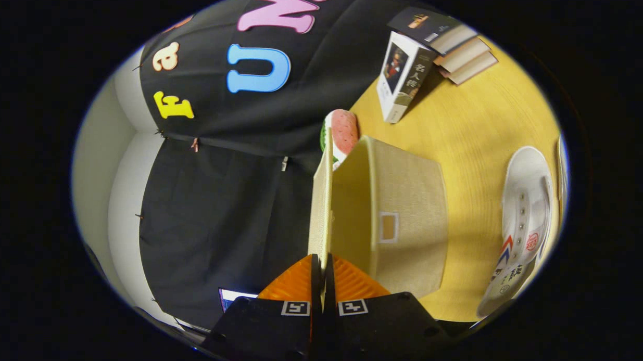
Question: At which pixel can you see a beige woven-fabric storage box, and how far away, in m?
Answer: 408,221, 0.18 metres

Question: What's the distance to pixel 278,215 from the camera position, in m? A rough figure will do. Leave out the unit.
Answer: 1.00

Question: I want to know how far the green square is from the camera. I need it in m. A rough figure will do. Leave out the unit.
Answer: not in frame

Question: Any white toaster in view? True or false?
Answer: false

